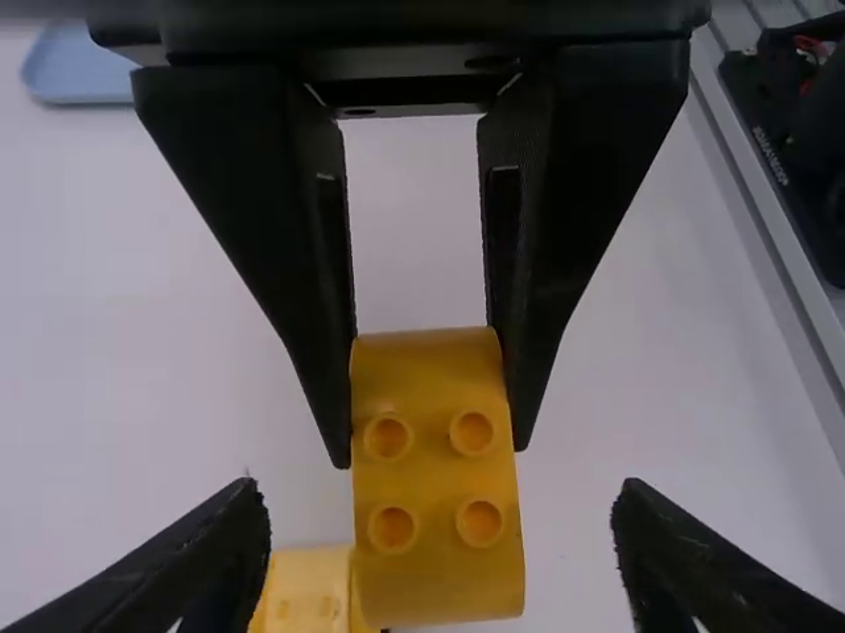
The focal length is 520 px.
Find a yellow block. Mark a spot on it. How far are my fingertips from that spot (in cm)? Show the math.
Where the fingertips would meet: pixel (436, 508), depth: about 9.5 cm
Yellow block: pixel (439, 533), depth: about 9.6 cm
Ahead = object depth - fingertip depth = 9.6 - 9.5 = 0.1 cm
Right of the fingertips: about 0.0 cm
Down from the fingertips: about 0.5 cm
Straight-line distance = sqrt(ahead^2 + right^2 + down^2) = sqrt(0.1^2 + 0.0^2 + 0.5^2) = 0.5 cm
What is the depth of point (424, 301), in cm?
31.7
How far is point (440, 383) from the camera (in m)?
0.103
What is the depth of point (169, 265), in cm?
32.5
